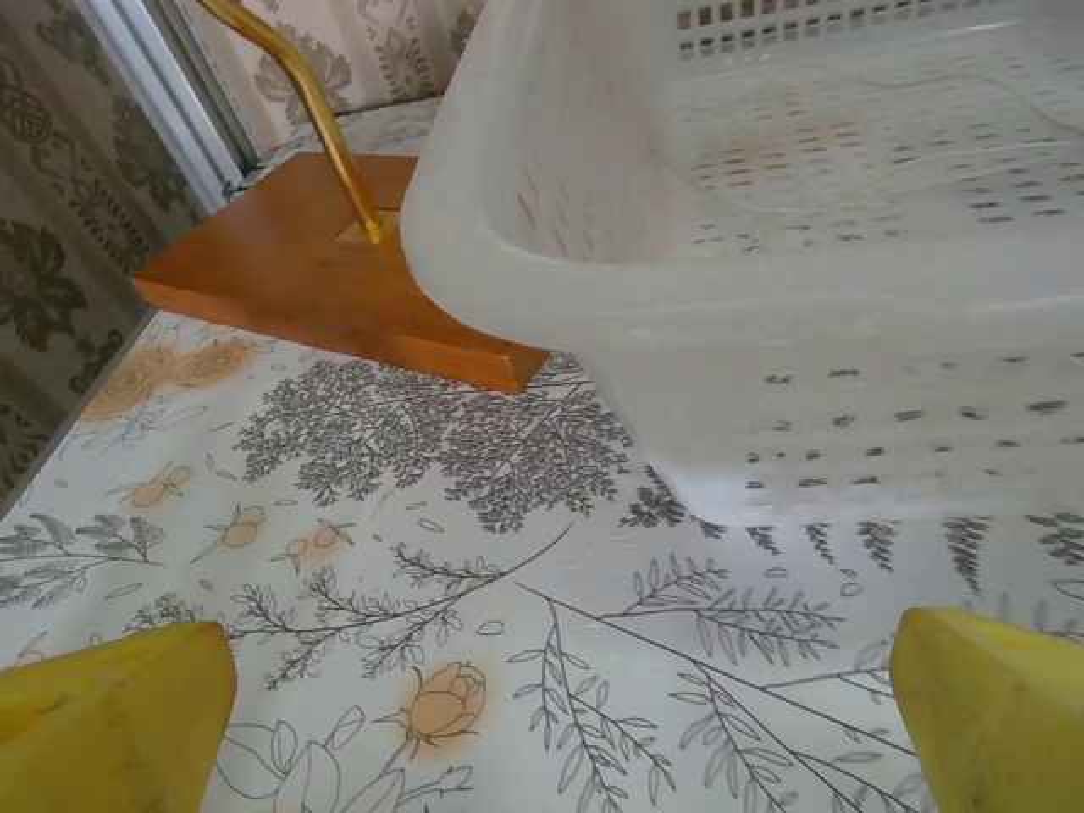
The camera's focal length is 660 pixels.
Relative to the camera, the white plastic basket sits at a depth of 73 mm.
